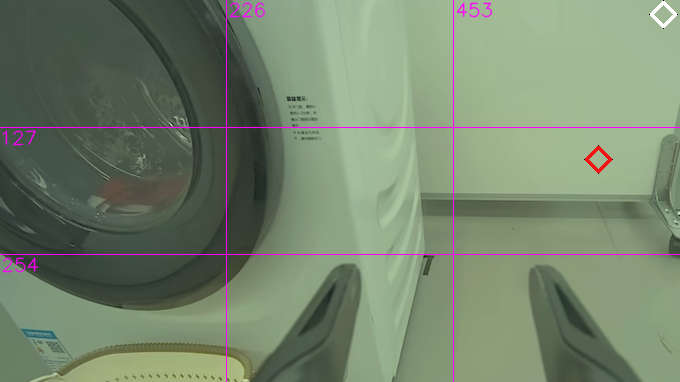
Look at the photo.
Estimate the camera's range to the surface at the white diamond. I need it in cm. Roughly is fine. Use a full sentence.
By my estimate, the surface at the white diamond is 76 cm from the camera.
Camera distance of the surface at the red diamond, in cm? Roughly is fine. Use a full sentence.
Along the camera's viewing axis, the surface at the red diamond is 88 cm out.
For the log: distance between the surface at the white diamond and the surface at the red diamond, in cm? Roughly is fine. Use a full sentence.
The distance of the surface at the white diamond from the surface at the red diamond is about 29 cm.
